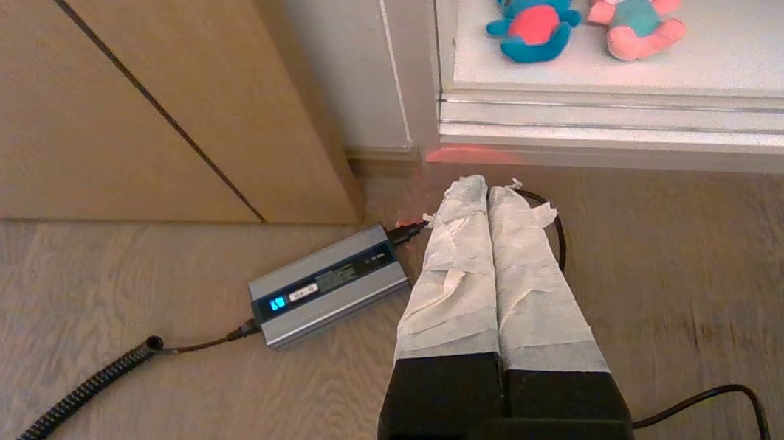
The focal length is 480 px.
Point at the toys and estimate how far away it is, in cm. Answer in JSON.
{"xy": [534, 15], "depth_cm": 77.7}
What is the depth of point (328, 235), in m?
0.808
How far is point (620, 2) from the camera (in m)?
0.793
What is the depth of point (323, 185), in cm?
67.3
